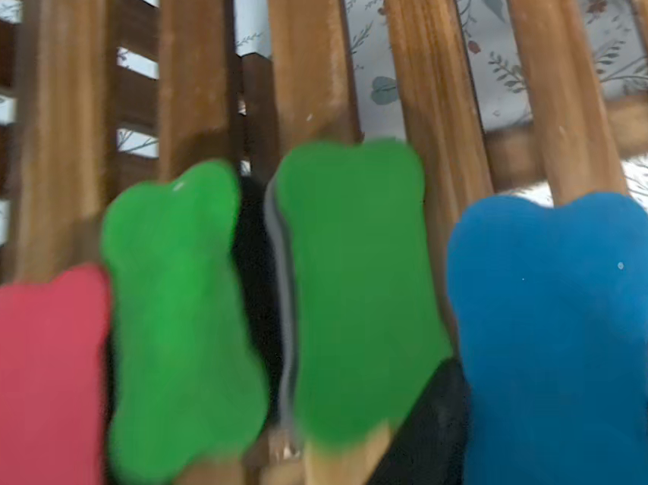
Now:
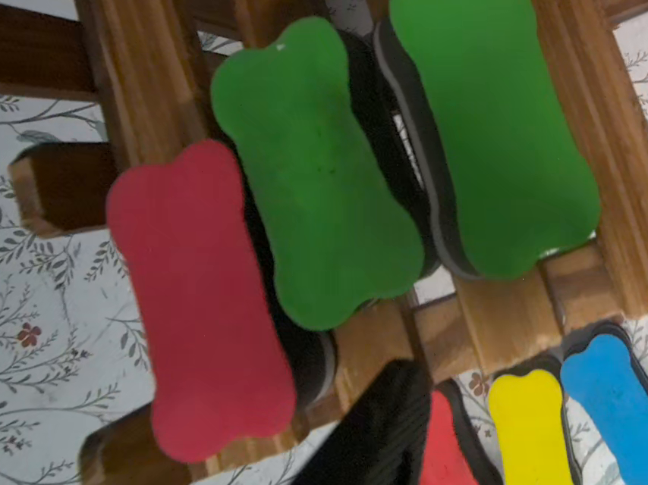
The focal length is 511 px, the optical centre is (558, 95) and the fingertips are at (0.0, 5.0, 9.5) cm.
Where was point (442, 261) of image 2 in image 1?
[283, 420]
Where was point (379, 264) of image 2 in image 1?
[217, 419]
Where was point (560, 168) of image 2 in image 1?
[416, 341]
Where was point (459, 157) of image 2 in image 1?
[314, 320]
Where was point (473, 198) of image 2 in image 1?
[323, 360]
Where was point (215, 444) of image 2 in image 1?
out of view
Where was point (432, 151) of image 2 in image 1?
[293, 307]
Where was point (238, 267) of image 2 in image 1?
[80, 403]
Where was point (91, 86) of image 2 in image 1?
[2, 188]
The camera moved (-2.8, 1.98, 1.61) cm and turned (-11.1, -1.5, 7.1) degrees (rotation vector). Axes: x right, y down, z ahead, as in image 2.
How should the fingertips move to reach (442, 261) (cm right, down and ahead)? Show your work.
Match in image 1: (283, 420)
Lens distortion: small
Corrected for the turn = (283, 420) rotated by (11.1, 1.5, -7.1) degrees = (358, 318)
Disparity in x = 358 - 442 = -84 px
Pixels from centre = 358 - 558 = -200 px
Depth = (focal length * move right - pixels from centre * move ahead) / disparity = (511 * (-2.8) - (-200) * 1.61) / (-84) = (-1430.8 - (-322)) / (-84) = -1108.8 / (-84) = 13.2 cm
Right of the camera ≈ -3.0 cm
Down from the camera ≈ 4.0 cm
Offset = (right, down, depth) - fingertips = (-3.0, 4.0, 13.2) - (0.0, 5.0, 9.5) = (-3.0, -1.0, 3.7) cm
Between the fingers? no
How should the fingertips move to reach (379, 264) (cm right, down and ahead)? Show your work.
Match in image 1: (217, 419)
Lens distortion: small
Corrected for the turn = (217, 419) rotated by (11.1, 1.5, -7.1) degrees = (300, 324)
Disparity in x = 300 - 379 = -79 px
Pixels from centre = 300 - 558 = -258 px
Depth = (focal length * move right - pixels from centre * move ahead) / disparity = (511 * (-2.8) - (-258) * 1.61) / (-79) = (-1430.8 - (-415.38)) / (-79) = -1015.42 / (-79) = 12.9 cm
Right of the camera ≈ -4.5 cm
Down from the camera ≈ 4.0 cm
Offset = (right, down, depth) - fingertips = (-4.5, 4.0, 12.9) - (0.0, 5.0, 9.5) = (-4.5, -1.0, 3.4) cm
Between the fingers? no
